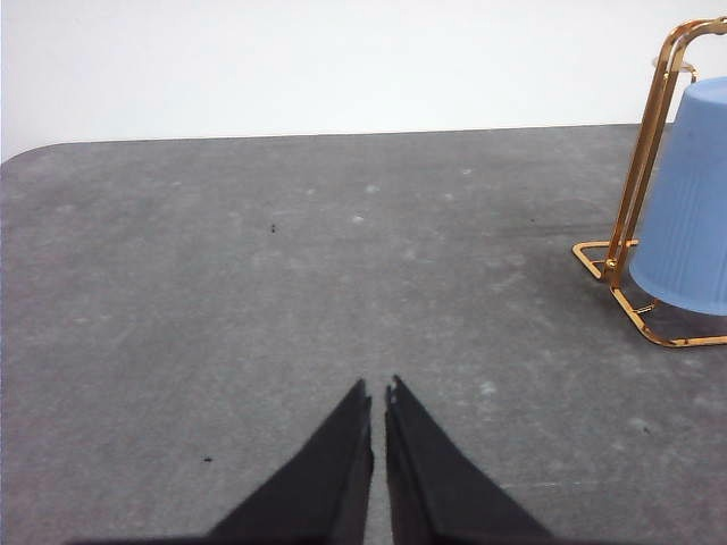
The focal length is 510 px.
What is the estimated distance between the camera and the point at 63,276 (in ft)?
1.312

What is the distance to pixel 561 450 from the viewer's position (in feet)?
0.836

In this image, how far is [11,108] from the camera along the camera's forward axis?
26.17 inches

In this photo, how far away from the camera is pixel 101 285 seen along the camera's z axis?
1.272ft

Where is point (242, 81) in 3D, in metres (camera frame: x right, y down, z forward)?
(-0.173, -0.244, 0.662)

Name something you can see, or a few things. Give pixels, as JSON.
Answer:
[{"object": "rack", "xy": [632, 204]}]

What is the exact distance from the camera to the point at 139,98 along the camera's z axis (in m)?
0.667

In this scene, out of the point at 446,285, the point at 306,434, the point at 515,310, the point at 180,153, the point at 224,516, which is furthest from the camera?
the point at 180,153

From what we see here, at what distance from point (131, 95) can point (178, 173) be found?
0.526 ft

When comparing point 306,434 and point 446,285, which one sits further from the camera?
point 446,285

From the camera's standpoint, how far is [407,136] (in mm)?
697

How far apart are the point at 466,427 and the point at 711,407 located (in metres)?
0.133

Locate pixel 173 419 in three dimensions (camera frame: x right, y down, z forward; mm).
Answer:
(-109, 79, 275)

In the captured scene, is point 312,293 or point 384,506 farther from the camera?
point 312,293

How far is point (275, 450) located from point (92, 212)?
361 millimetres

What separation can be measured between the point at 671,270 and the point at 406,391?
0.750 ft

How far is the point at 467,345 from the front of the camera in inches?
12.71

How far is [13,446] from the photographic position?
0.261m
